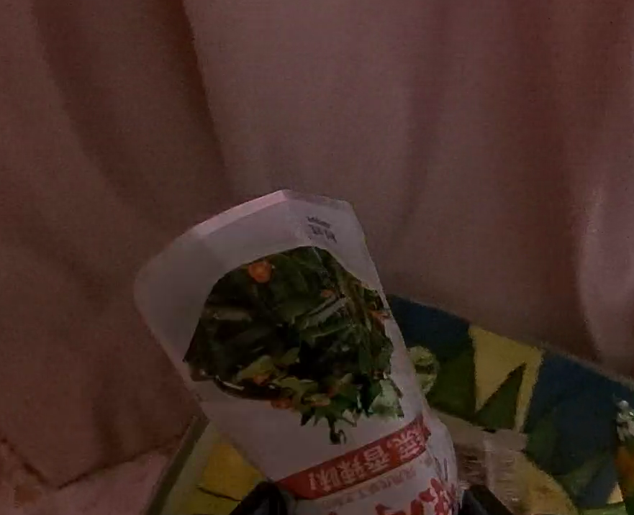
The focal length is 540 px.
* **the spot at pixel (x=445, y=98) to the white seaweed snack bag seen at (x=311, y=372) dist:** 0.235 m
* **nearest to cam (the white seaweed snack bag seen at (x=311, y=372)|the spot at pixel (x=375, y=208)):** the white seaweed snack bag seen at (x=311, y=372)
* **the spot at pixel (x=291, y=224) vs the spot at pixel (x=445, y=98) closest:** the spot at pixel (x=291, y=224)
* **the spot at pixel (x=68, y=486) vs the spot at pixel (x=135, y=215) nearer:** the spot at pixel (x=68, y=486)
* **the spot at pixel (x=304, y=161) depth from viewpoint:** 0.295 m
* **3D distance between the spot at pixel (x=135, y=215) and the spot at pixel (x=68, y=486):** 0.155 m
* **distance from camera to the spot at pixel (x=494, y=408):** 0.320 m
